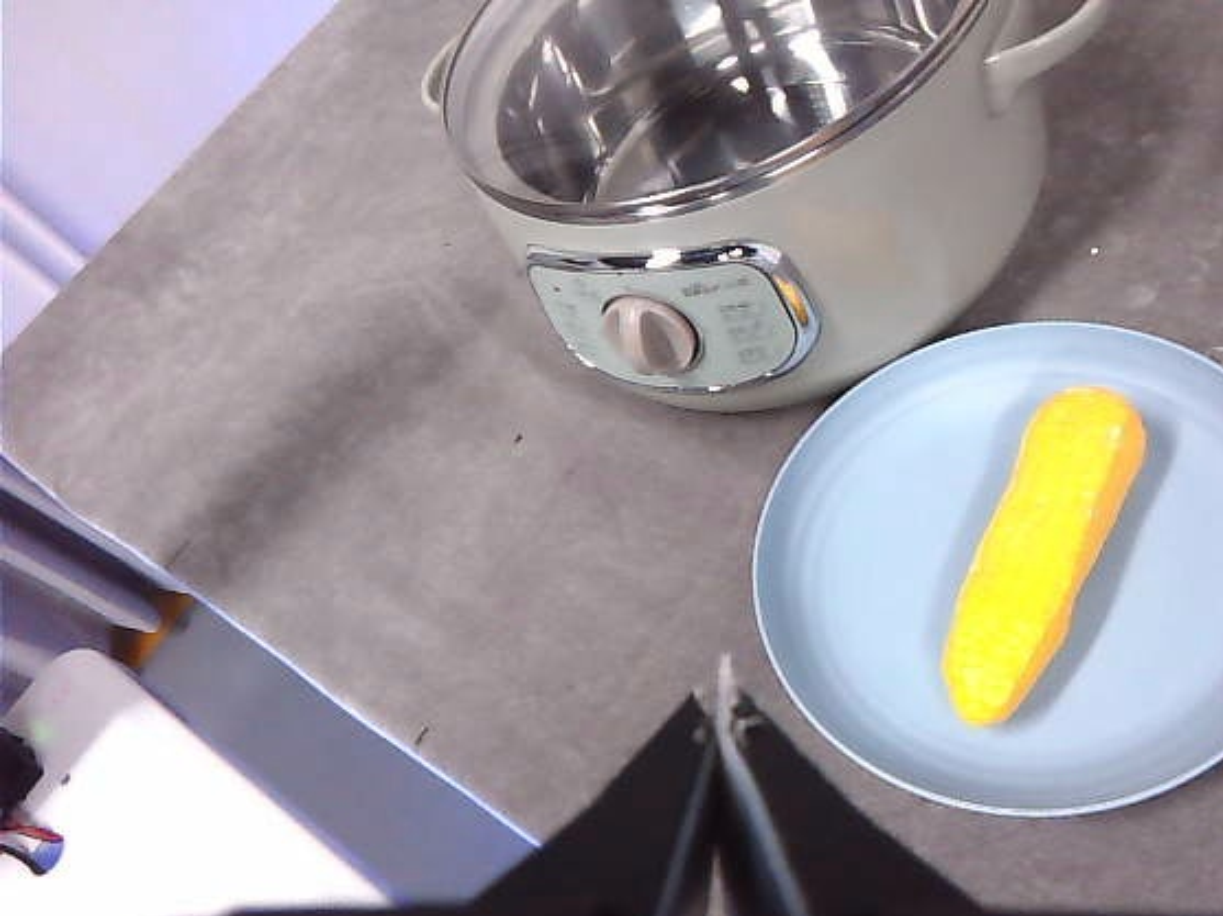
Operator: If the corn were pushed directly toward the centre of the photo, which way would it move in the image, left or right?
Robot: left
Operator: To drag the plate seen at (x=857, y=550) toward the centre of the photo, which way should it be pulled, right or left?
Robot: left
